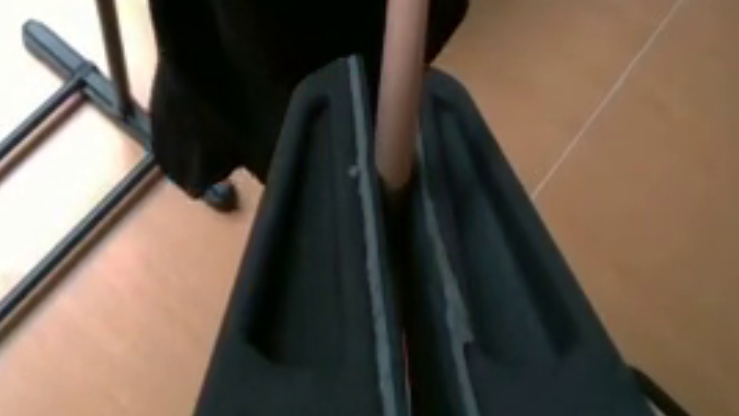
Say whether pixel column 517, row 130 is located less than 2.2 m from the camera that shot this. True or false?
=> true
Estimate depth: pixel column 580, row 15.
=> Along the camera's viewing axis, pixel column 580, row 15 is 1.43 m out.
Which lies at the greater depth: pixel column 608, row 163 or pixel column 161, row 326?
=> When pixel column 608, row 163 and pixel column 161, row 326 are compared by camera distance, the farther is pixel column 608, row 163.
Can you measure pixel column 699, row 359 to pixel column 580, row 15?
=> Going straight from pixel column 699, row 359 to pixel column 580, row 15 covers 0.55 m.
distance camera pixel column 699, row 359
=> From the lens, pixel column 699, row 359 is about 1.26 m away.
